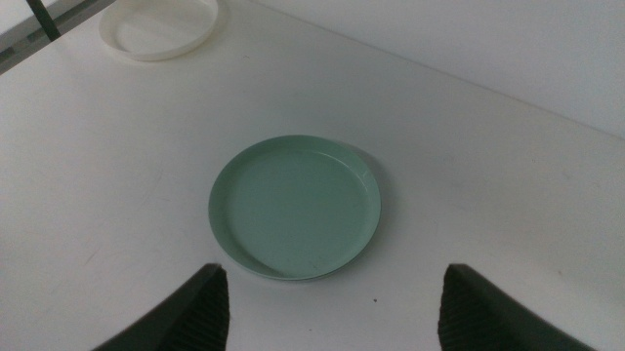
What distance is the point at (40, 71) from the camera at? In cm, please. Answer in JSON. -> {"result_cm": 67.1}
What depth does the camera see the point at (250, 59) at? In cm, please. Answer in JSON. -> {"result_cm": 65.9}
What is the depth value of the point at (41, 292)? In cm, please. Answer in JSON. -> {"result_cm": 44.9}
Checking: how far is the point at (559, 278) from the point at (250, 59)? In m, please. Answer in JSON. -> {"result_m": 0.484}
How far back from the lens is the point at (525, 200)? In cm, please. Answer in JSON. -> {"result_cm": 48.3}
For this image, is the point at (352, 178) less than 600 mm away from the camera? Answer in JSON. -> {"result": true}
